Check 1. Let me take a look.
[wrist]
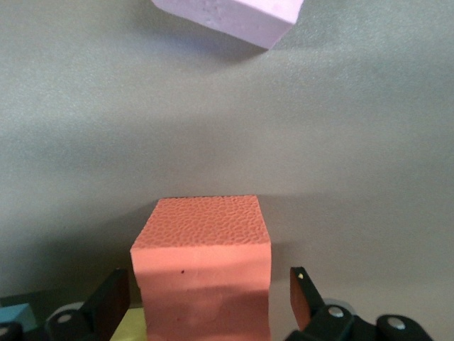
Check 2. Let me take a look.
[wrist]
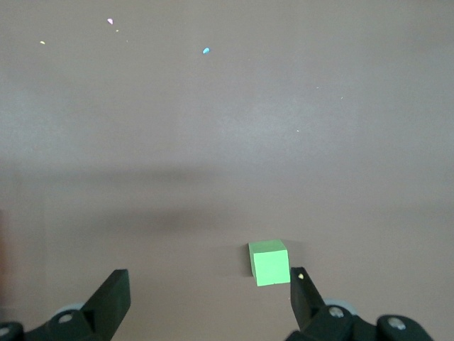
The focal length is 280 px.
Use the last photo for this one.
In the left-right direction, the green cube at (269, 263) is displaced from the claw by 8.5 cm to the right.
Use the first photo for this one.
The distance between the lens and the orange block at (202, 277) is 11.6 cm.
